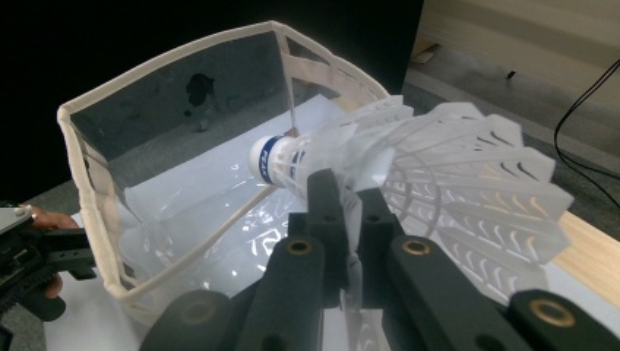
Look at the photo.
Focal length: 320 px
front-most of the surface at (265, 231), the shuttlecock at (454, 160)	the shuttlecock at (454, 160)
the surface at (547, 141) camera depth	144 cm
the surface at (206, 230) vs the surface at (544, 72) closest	the surface at (206, 230)
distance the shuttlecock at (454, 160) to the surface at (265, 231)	30 cm
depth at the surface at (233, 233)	42 cm
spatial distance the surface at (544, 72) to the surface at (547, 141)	32 cm
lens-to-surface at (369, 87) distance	28 cm
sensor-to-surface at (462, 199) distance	16 cm
